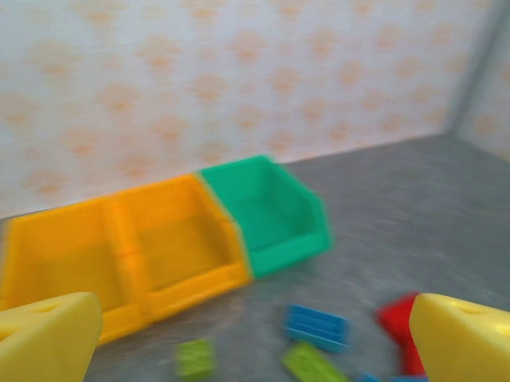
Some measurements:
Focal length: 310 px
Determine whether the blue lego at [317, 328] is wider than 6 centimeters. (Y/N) N
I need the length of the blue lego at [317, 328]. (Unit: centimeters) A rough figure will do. 6 centimeters
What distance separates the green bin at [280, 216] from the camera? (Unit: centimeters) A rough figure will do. 50 centimeters
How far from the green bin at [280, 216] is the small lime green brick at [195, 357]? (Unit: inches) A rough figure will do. 10 inches
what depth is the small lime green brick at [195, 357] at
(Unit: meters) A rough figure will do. 0.31 meters
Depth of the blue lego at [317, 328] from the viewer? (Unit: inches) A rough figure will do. 13 inches
